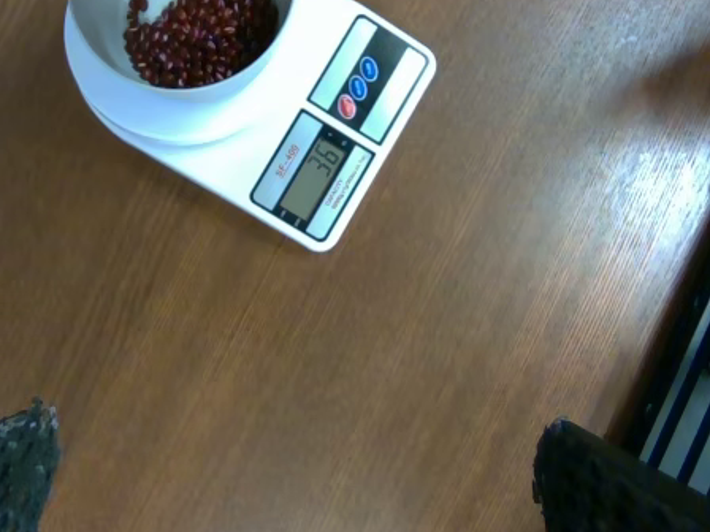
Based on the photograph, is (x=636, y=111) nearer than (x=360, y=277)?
No

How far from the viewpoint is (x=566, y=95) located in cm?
36.6

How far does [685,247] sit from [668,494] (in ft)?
1.144

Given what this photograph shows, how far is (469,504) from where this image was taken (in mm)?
340

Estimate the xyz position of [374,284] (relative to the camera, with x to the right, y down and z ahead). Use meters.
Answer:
(0.012, 0.012, 0.344)

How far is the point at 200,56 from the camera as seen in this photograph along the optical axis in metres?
0.293

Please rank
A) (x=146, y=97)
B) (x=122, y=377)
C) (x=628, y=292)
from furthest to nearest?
1. (x=628, y=292)
2. (x=122, y=377)
3. (x=146, y=97)

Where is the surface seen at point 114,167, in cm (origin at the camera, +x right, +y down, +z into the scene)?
(-16.2, -6.7, 33.2)

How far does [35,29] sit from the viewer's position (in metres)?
0.333

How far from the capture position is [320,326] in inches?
13.31

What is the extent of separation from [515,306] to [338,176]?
0.145 m

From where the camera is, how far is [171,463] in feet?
1.057

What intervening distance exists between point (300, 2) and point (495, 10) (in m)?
0.138

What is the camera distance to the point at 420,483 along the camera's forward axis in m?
0.337

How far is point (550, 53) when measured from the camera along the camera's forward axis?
1.204ft

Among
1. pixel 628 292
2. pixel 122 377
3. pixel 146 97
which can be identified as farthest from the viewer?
pixel 628 292

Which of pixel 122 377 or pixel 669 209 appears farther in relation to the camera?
pixel 669 209

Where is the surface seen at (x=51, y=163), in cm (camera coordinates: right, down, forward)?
(-20.5, -6.9, 32.8)

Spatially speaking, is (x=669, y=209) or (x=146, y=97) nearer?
(x=146, y=97)

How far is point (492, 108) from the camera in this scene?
14.17 inches

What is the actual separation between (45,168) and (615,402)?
0.411 m

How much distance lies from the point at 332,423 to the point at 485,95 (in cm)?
24.4
